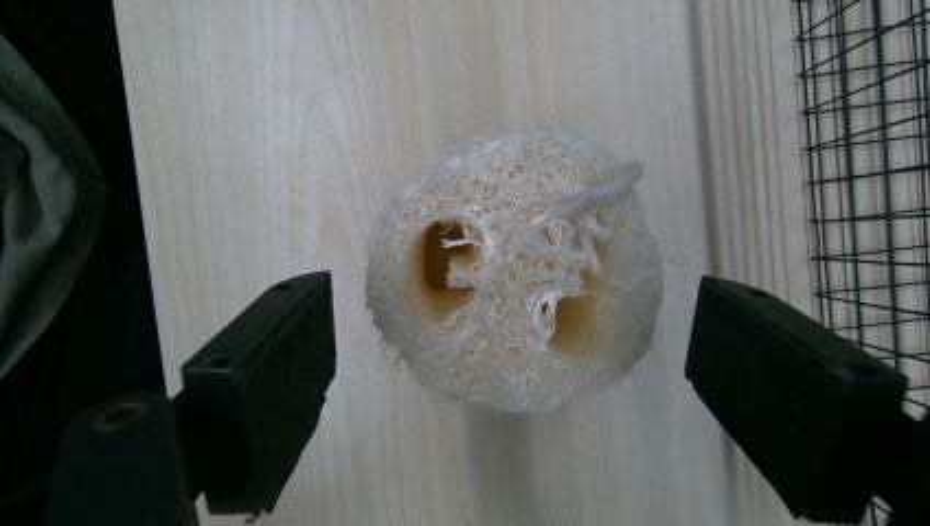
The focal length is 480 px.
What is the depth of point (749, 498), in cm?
18.0
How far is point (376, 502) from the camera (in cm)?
18.0
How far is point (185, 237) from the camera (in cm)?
17.6
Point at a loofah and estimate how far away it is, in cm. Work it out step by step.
Pixel: (514, 283)
Edge pixels: (366, 294), (657, 252)
Size in pixels = √((657 − 366)² + (294 − 252)²) = 294 px
Physical size ≈ 6.1 cm
Depth = focal length × physical size / size in pixels = 480 × 6.1 / 294 = 10.0 cm
